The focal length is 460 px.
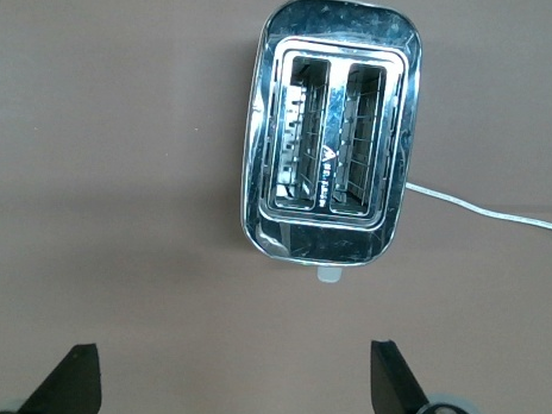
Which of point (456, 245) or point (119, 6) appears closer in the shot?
point (119, 6)

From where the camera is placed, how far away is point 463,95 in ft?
1.973

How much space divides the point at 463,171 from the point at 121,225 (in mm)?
463

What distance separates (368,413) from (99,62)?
0.609 m

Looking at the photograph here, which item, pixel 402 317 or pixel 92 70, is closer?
pixel 92 70

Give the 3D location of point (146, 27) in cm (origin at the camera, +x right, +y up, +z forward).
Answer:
(-16.5, 22.9, 57.1)

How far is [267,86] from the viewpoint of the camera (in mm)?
416

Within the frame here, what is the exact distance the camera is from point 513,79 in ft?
1.968

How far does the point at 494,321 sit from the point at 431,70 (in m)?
0.360

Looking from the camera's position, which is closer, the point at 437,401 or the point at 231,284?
the point at 231,284

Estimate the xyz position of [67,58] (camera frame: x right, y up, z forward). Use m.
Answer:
(-0.269, 0.191, 0.574)

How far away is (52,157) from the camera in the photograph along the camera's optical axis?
59.5cm

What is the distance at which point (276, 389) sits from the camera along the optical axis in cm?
66.5

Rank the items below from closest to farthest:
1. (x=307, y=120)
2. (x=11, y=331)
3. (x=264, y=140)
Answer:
(x=264, y=140), (x=307, y=120), (x=11, y=331)

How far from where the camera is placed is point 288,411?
0.672 m

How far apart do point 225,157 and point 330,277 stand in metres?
0.214

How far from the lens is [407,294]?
64.7 centimetres

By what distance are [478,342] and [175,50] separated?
57.7 cm

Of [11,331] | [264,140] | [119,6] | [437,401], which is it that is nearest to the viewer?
[264,140]

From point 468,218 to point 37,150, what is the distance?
0.582 meters

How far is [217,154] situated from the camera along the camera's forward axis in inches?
23.75

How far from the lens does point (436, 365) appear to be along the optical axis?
2.190ft

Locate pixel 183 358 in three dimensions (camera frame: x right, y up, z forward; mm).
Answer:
(-129, -212, 652)
